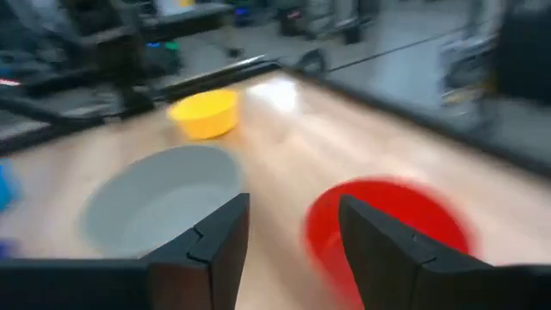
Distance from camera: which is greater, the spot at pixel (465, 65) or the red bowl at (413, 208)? the spot at pixel (465, 65)
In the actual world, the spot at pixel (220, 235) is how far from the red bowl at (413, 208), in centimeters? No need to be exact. approximately 22 centimeters
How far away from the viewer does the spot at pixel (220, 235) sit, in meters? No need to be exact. approximately 0.07 meters
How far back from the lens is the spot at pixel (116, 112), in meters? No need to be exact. approximately 0.61 meters
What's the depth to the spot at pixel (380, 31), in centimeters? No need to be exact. approximately 453 centimeters
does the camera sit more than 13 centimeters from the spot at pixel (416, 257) no
